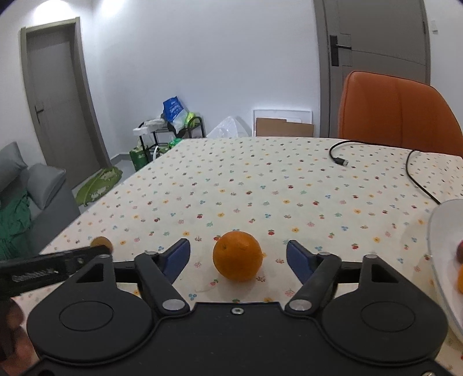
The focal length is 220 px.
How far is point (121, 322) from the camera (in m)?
0.043
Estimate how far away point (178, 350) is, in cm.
3.9
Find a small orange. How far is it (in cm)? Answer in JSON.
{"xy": [237, 255], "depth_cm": 15.9}
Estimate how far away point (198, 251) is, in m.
0.207
